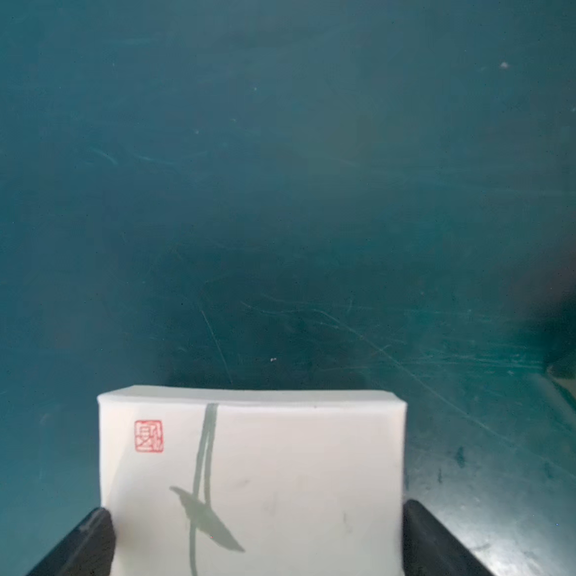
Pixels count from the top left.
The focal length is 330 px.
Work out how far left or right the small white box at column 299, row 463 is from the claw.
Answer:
right by 1.1 centimeters
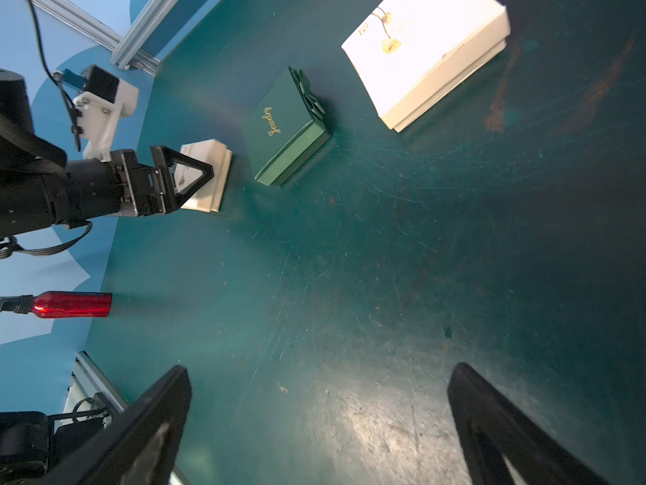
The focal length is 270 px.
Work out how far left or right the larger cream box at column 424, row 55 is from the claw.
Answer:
right by 7.0 centimeters
